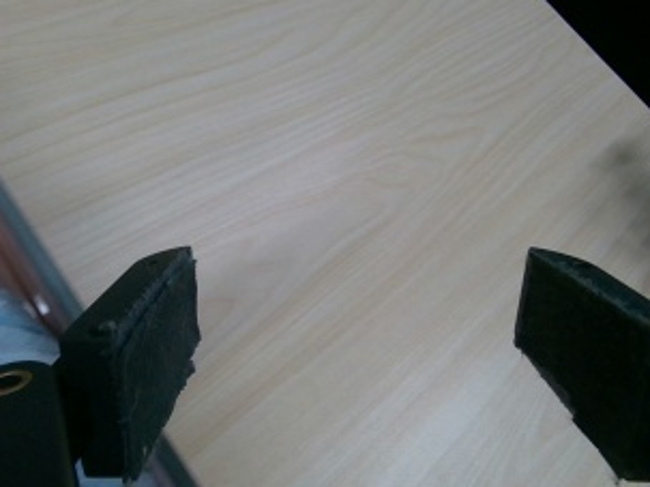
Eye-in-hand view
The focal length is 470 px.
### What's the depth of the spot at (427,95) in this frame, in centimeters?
~35.9 cm

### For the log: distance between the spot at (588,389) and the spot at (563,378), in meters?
~0.007 m

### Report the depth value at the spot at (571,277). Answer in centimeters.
~8.3 cm

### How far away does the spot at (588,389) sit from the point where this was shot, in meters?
~0.078 m

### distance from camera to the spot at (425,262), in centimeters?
~29.2 cm

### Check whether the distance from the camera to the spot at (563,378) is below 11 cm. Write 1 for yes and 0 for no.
1

